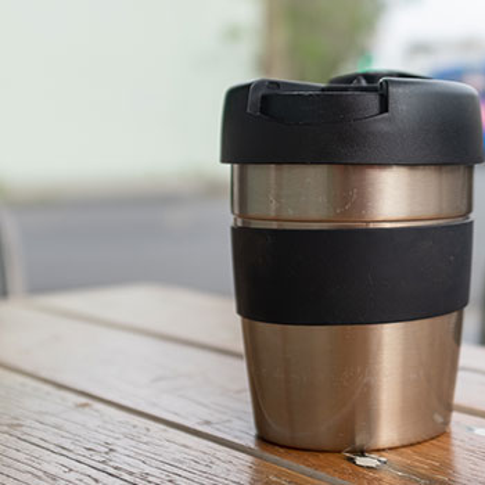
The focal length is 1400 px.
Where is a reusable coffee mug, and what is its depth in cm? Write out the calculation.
Pixel: (352, 252)
Opposite edges: (349, 449), (355, 75)
Size in pixels = sqrt((355 - 349)^2 + (449 - 75)^2) = 374 px
Actual size: about 12.9 cm
Depth = focal length * actual size / size in pixels = 1400 * 12.9 / 374 = 48.3 cm
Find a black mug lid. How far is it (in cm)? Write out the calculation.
Pixel: (354, 121)
Opposite edges: (223, 124), (478, 121)
Size in pixels = sqrt((478 - 223)^2 + (124 - 121)^2) = 255 px
Actual size: about 8.7 cm
Depth = focal length * actual size / size in pixels = 1400 * 8.7 / 255 = 47.8 cm
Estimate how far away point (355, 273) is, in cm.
47.7
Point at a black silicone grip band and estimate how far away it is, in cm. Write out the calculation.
Pixel: (351, 273)
Opposite edges: (234, 276), (467, 268)
Size in pixels = sqrt((467 - 234)^2 + (276 - 268)^2) = 233 px
Actual size: about 8.0 cm
Depth = focal length * actual size / size in pixels = 1400 * 8.0 / 233 = 48.1 cm
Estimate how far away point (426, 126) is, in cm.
48.0
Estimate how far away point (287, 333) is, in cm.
48.9
